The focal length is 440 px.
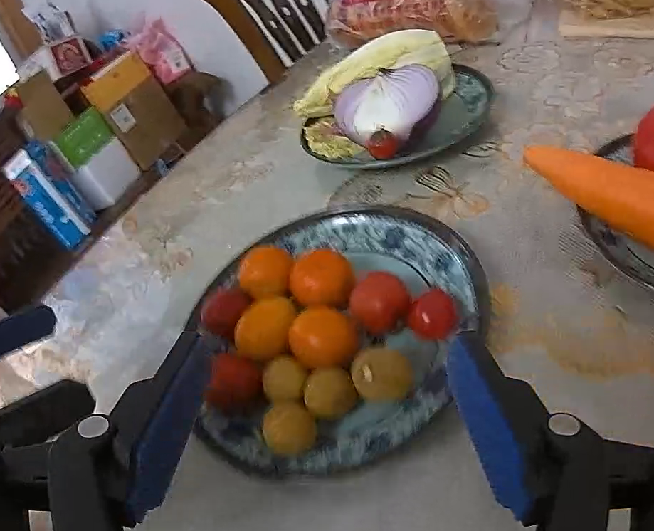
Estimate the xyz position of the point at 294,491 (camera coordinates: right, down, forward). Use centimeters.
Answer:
(-1.5, 10.6, 18.6)

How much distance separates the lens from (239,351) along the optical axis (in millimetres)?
223

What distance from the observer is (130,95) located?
1.545 metres

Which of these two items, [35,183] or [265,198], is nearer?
[265,198]

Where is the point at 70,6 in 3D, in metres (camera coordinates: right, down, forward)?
(-1.262, -1.223, 1.582)

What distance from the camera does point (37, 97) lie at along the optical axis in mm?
1346

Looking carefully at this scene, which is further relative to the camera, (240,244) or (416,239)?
(240,244)

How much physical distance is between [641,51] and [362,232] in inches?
14.26

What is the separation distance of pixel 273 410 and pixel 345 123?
22.2 cm

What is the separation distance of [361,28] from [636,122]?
368mm

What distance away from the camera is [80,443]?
0.221 ft

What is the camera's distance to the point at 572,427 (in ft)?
0.240

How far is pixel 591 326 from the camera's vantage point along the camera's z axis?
18.5 centimetres

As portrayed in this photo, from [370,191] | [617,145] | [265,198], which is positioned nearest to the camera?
[617,145]

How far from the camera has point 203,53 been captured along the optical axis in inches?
61.44

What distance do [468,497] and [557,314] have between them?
100 mm

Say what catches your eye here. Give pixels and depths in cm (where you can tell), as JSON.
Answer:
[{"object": "small bowl", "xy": [615, 245], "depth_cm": 19.6}, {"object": "vegetable plate", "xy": [466, 109]}, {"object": "blue patterned plate", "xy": [402, 238], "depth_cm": 25.9}, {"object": "lace-covered bench", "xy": [580, 373]}]

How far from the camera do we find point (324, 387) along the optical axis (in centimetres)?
19.0
